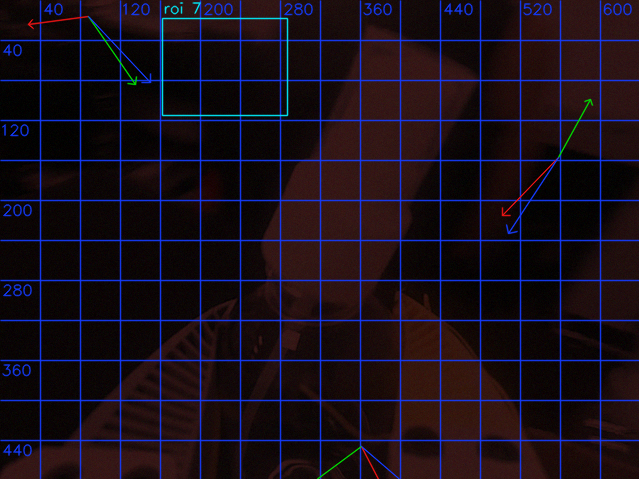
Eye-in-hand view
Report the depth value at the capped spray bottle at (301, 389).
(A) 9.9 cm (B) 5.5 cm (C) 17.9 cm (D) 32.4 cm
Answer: A
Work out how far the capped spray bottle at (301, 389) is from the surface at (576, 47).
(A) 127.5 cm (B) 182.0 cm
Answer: B
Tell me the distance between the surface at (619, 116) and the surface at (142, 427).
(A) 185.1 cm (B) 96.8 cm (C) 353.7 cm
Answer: A
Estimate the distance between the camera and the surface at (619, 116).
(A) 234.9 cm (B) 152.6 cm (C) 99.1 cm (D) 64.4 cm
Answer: B
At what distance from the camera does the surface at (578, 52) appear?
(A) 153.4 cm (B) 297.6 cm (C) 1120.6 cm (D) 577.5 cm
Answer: A
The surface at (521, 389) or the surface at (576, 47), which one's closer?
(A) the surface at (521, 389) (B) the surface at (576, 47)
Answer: A
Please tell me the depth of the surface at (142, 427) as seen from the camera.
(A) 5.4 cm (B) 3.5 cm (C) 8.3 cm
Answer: C
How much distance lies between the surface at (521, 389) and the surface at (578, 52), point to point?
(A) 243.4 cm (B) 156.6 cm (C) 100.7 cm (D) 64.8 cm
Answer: B
